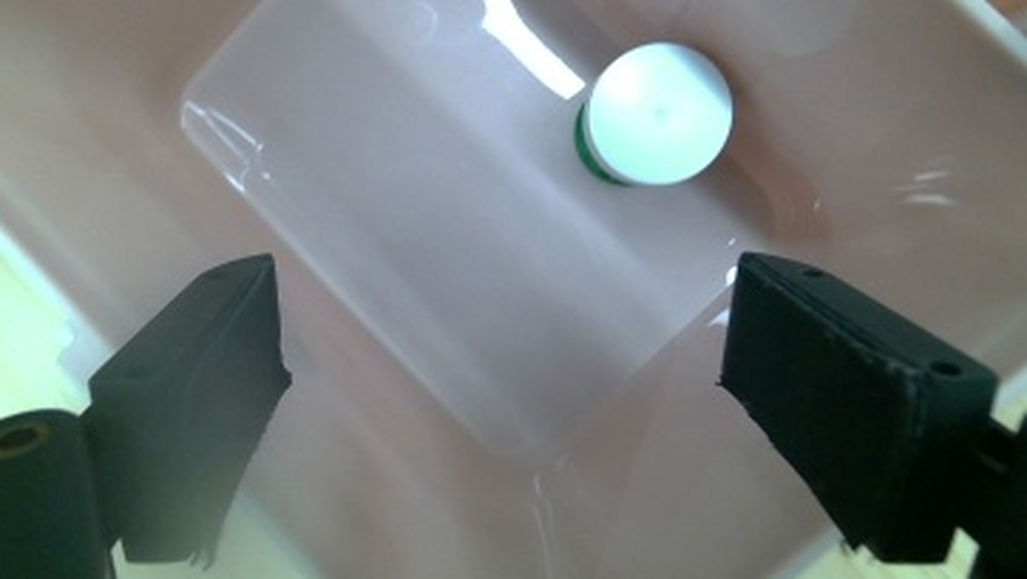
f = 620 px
the white cap at (656, 114) measured width (centimeters): 4.2
viewer distance to the white cap at (656, 114) (centimeters): 17.5
